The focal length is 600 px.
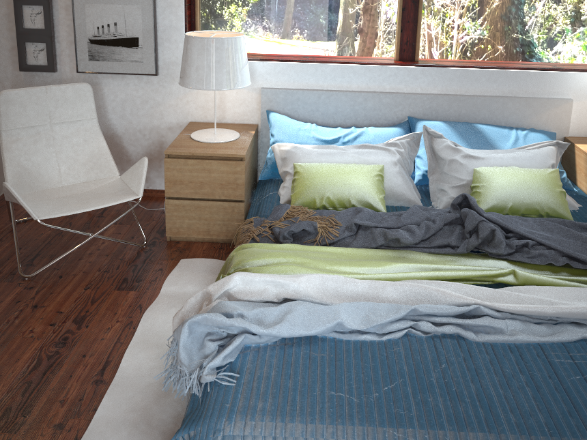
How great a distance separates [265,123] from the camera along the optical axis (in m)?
3.63

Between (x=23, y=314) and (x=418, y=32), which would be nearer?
(x=23, y=314)

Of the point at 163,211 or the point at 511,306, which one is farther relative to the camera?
the point at 163,211

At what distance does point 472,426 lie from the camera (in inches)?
67.8

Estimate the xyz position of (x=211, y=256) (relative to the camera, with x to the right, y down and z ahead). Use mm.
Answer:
(-422, 183, 3184)

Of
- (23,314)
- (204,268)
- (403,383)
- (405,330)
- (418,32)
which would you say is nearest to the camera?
(403,383)

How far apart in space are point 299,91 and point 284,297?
5.66 ft

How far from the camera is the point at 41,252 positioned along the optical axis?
3184 millimetres

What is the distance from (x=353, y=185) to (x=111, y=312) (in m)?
1.23

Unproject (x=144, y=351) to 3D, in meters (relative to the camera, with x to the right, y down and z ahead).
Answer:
(-0.57, 0.49, 2.43)

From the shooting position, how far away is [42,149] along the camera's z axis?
3223 mm

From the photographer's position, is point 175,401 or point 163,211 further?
point 163,211

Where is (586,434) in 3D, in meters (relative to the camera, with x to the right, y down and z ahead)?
(0.77, 0.55, 1.70)

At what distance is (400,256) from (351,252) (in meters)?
0.19

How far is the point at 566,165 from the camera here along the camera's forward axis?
11.7 feet

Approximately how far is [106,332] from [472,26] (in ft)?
8.63

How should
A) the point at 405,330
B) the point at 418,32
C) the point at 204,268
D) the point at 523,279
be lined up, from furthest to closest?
the point at 418,32
the point at 204,268
the point at 523,279
the point at 405,330

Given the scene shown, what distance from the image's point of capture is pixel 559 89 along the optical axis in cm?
348

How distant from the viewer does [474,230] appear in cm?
247

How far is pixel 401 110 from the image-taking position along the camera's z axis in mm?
3550

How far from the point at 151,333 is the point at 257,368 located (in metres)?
0.79

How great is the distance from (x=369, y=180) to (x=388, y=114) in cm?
78

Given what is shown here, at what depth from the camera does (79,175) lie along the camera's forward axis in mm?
3312
